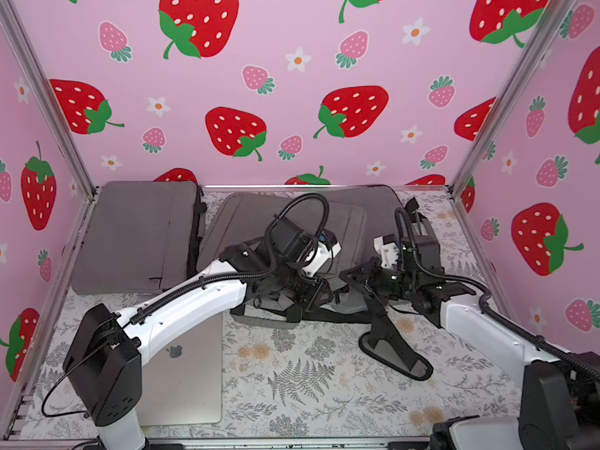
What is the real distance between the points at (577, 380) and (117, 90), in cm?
107.3
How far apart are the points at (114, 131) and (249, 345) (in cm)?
70.5
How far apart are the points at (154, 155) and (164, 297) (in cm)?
76.8
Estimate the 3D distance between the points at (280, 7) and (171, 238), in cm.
64.8
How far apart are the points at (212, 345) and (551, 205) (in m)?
0.839
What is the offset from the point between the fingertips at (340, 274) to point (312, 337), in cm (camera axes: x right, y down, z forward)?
-5.5, 15.7, 5.0
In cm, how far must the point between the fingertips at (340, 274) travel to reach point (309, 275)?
19.5
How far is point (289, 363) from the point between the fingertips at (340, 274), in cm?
23.4
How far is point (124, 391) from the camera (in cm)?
45.7
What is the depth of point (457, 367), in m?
0.881
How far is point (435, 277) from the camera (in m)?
0.698
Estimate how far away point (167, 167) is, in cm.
121.8
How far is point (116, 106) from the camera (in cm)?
104.5
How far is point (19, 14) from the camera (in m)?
0.859
